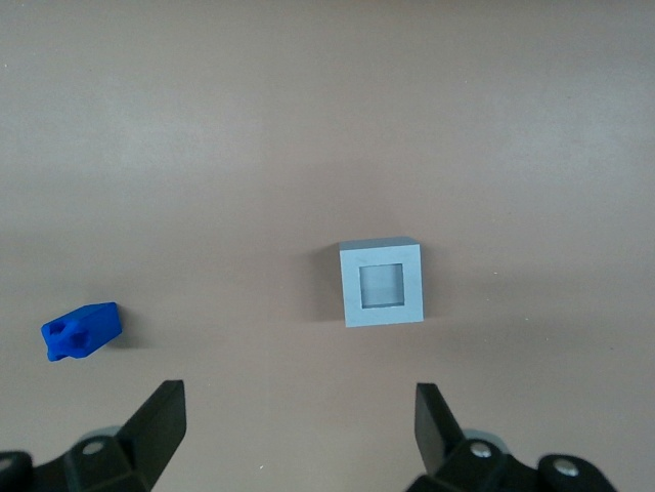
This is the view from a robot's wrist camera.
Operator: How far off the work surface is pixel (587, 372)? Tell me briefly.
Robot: Relative to the work surface, the height of pixel (587, 372) is 0.000 m.
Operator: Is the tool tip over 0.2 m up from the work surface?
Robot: Yes.
